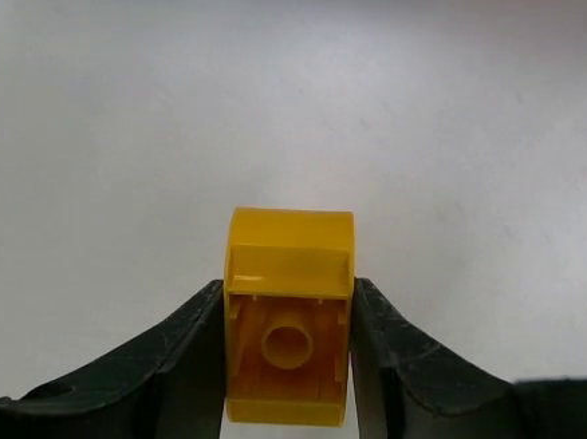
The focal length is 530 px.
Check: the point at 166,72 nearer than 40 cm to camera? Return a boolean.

True

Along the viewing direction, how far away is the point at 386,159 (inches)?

Roughly 8 in from the viewpoint.

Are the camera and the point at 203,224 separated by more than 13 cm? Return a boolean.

True

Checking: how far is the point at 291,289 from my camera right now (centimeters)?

Its depth is about 13 cm.

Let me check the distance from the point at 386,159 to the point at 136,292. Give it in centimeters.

Roughly 11 cm in a straight line.

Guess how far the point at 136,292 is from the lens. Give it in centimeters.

Looks like 21 cm.

